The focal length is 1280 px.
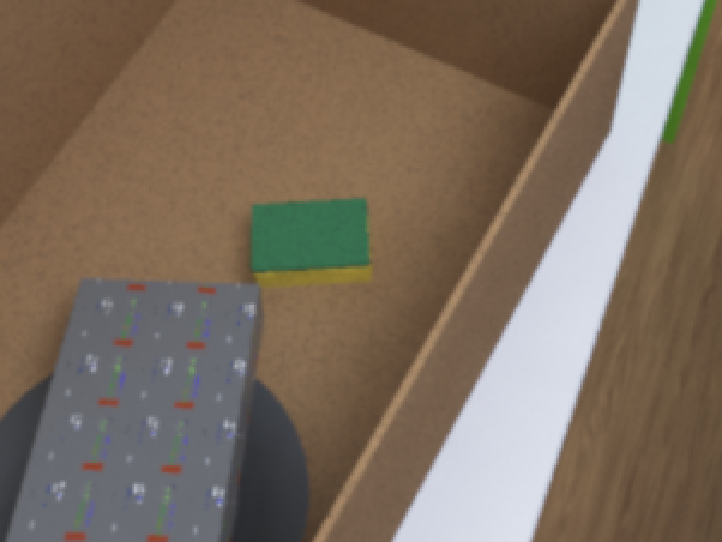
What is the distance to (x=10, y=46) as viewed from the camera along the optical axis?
94.8 cm

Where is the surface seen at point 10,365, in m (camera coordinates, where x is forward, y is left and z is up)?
(0.990, 0.262, -0.071)

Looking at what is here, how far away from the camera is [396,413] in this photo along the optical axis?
0.729 meters

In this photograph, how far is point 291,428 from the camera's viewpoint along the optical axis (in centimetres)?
93.8

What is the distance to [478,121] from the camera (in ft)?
3.492

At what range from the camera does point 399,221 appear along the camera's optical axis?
3.366 feet

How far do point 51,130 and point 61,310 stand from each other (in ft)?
0.489

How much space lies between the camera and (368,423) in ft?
3.124

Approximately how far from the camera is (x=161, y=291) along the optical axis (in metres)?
0.952

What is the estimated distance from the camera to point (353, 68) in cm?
109.5

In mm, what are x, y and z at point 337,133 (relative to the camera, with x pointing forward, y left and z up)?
(1066, 20, 115)

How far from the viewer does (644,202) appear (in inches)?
68.85

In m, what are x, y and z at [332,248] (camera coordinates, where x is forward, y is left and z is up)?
(0.982, 0.022, 0.018)
